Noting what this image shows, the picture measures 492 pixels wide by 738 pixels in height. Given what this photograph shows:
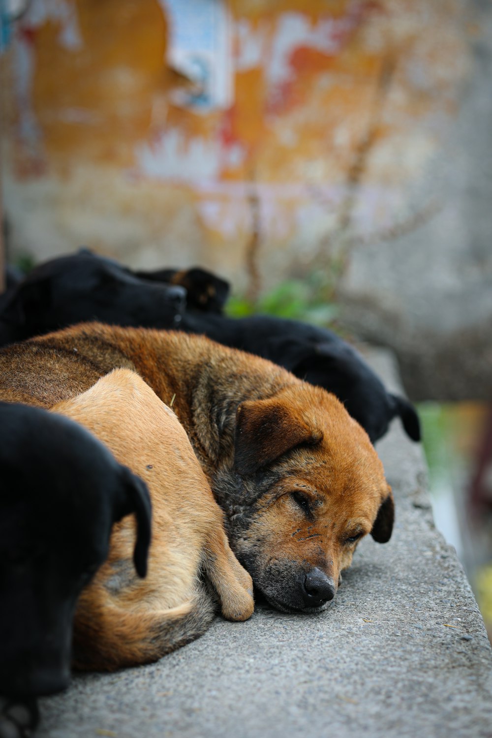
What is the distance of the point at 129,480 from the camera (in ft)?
7.94

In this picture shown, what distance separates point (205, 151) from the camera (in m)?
9.16

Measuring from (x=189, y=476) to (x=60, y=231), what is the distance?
6.75 m

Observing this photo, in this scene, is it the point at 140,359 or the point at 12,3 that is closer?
the point at 140,359

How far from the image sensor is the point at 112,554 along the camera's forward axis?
8.78 ft

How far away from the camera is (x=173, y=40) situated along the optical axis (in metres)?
8.76

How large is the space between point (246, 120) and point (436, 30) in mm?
2662

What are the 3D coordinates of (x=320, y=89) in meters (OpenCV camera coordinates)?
(0.95, -3.56, 9.18)

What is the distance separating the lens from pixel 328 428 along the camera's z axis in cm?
360

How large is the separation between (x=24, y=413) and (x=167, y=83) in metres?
7.55

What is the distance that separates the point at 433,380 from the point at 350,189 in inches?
111

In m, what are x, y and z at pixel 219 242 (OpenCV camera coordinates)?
(-0.35, -1.66, 9.44)

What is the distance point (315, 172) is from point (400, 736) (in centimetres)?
805

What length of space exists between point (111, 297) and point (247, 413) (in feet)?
9.42

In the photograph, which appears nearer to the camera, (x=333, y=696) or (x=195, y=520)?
(x=333, y=696)

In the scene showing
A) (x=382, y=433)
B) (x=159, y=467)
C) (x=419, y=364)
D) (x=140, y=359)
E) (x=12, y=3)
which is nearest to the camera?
(x=159, y=467)

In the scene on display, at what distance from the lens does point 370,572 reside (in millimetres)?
3861

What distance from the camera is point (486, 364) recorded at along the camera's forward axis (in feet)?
32.1

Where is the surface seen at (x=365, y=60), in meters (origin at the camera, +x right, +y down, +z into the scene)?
(1.52, -3.92, 9.16)

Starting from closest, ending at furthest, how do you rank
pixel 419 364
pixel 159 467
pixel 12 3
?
pixel 159 467
pixel 12 3
pixel 419 364

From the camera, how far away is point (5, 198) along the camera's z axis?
30.0 ft

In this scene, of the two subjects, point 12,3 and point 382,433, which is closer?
point 382,433

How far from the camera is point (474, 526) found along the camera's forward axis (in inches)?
592
